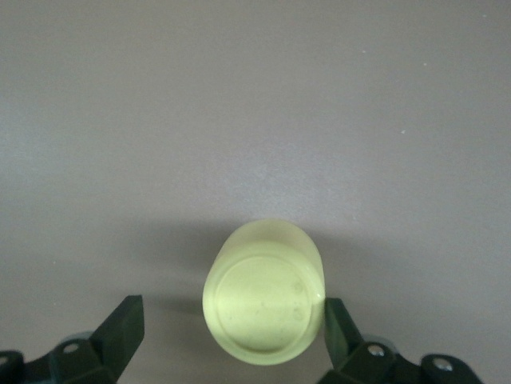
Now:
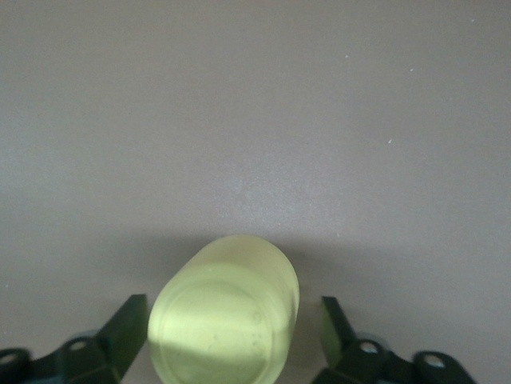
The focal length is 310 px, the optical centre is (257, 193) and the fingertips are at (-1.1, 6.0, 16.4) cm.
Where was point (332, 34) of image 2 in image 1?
[350, 29]
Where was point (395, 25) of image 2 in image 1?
[410, 20]
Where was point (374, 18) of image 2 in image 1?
[391, 13]
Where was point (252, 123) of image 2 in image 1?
[275, 115]
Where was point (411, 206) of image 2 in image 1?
[422, 192]
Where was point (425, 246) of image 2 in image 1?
[434, 229]
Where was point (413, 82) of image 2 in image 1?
[427, 75]
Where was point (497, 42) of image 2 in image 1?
[508, 37]
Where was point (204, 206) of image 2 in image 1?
[231, 191]
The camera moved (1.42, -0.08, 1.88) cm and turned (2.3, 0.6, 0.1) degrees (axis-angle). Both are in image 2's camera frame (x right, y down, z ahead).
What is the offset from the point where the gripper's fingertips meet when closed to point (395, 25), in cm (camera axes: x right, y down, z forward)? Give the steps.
Match in image 1: (410, 20)
Lens distortion: small
Corrected for the turn = (410, 20) rotated by (-2.3, -0.6, -0.1) degrees = (403, 37)
Parallax in y = 37 - 25 = 12 px
Pixels from centre = 37 - 193 = -156 px
Depth = (focal length * move down - pixels from centre * move ahead) / parallax = (310 * (-0.08) - (-156) * 1.88) / 12 = (-24.8 - (-293.28)) / 12 = 268.48 / 12 = 22.4 cm
Right of the camera ≈ 10.1 cm
Down from the camera ≈ -12.3 cm
From the fingertips = (right, down, depth) - fingertips = (10.1, -12.3, 22.4) - (-1.1, 6.0, 16.4) = (11.2, -18.3, 6.0) cm
If I closed now, would that point be between the fingertips? no
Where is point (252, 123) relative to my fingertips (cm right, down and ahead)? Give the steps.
Match in image 1: (275, 115)
Lens distortion: small
Corrected for the turn = (275, 115) rotated by (-2.3, -0.6, -0.1) degrees = (271, 128)
Parallax in x = 271 - 252 = 19 px
Pixels from centre = 271 - 257 = 14 px
Depth = (focal length * move right - pixels from centre * move ahead) / parallax = (310 * 1.42 - 14 * 1.88) / 19 = (440.2 - 26.32) / 19 = 413.88 / 19 = 21.8 cm
Right of the camera = (x - centre x) * depth / focal length = (252 - 257) * 21.8 / 310 = -0.4 cm
Down from the camera = (y - centre y) * depth / focal length = (123 - 193) * 21.8 / 310 = -4.9 cm
From the fingertips = (right, down, depth) - fingertips = (-0.4, -4.9, 21.8) - (-1.1, 6.0, 16.4) = (0.7, -10.9, 5.4) cm
If I closed now, would that point be between the fingertips? no
